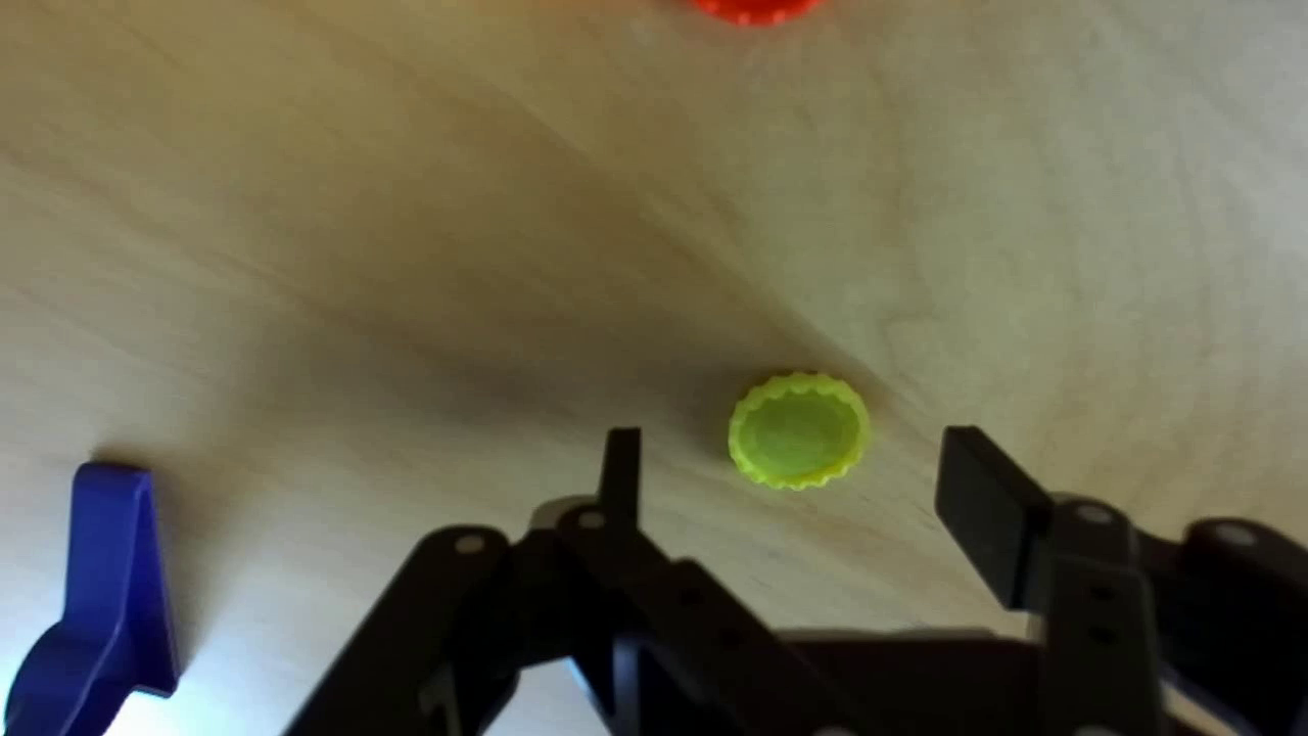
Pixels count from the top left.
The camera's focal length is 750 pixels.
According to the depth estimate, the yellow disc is 16.8 cm from the camera.
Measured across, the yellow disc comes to 3.2 cm.
